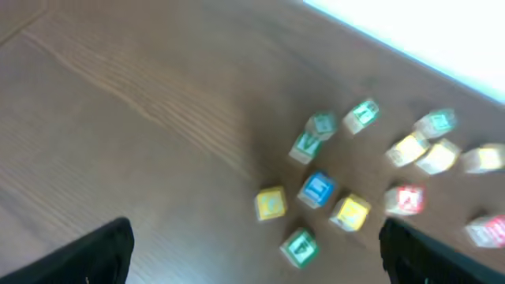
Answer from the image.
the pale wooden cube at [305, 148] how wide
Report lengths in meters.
0.033 m
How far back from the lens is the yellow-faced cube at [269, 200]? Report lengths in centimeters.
31.7 cm
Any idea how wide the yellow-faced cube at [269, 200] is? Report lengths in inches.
1.4 in
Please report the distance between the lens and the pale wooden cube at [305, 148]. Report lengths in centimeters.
34.6 cm
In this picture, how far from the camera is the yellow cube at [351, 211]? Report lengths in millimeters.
320 mm
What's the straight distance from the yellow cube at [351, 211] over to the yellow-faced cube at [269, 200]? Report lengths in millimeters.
104 mm
